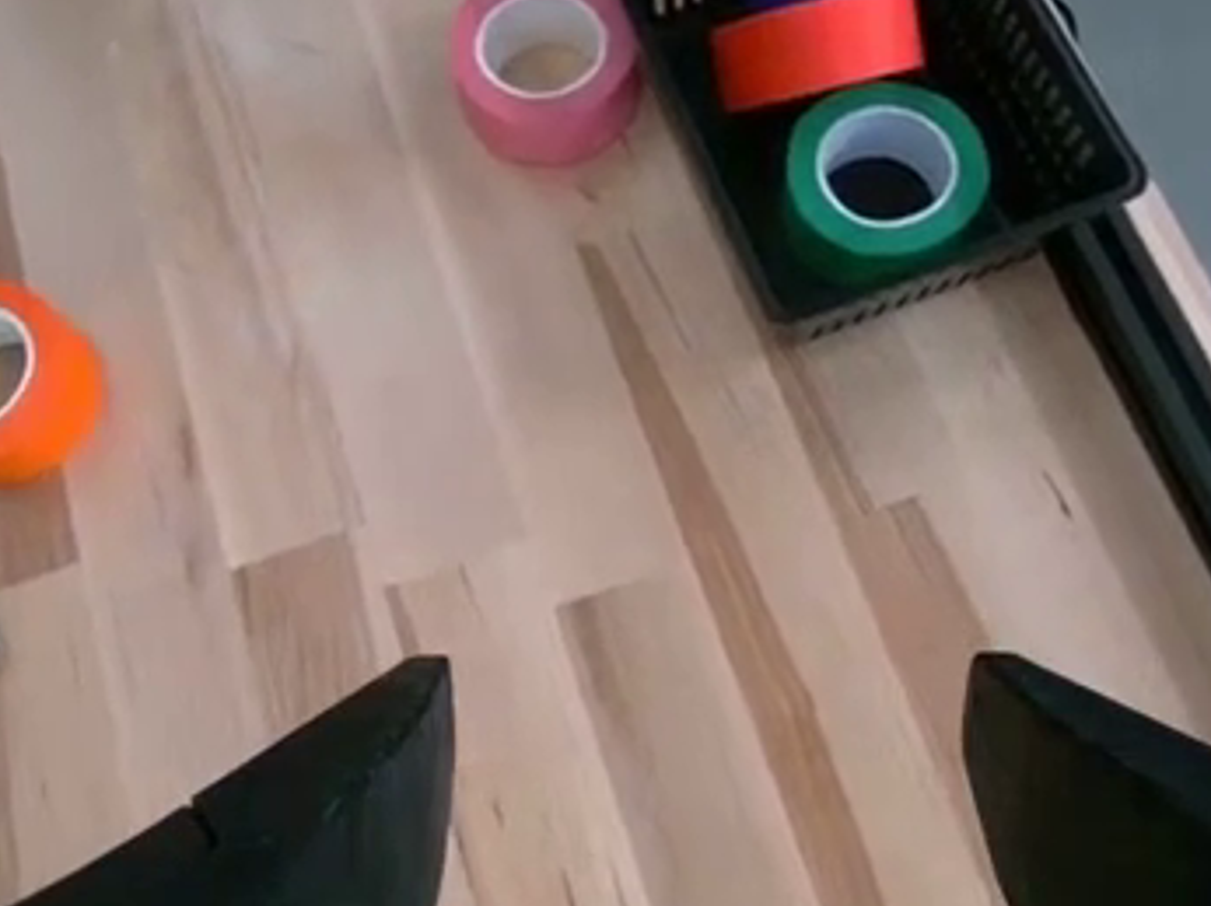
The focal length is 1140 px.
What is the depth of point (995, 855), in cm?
9.9
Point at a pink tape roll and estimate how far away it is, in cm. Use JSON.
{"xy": [540, 8], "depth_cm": 37.9}
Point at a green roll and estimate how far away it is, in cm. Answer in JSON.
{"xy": [883, 120], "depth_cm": 34.9}
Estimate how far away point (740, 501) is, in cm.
34.4
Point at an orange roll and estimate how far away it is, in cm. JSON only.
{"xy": [5, 449], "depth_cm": 34.0}
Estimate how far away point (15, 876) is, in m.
0.323
